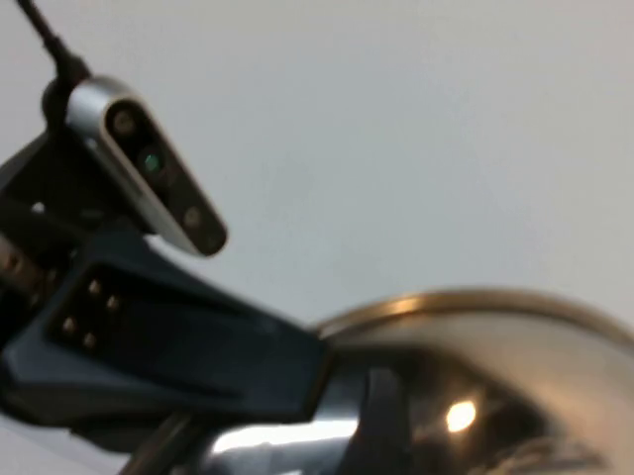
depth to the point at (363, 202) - 498mm.
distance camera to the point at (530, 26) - 403mm.
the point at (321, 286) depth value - 538mm.
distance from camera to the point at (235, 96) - 550mm.
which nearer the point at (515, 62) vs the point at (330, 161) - The point at (515, 62).
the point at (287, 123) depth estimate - 527mm.
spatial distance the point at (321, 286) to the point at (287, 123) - 148mm.
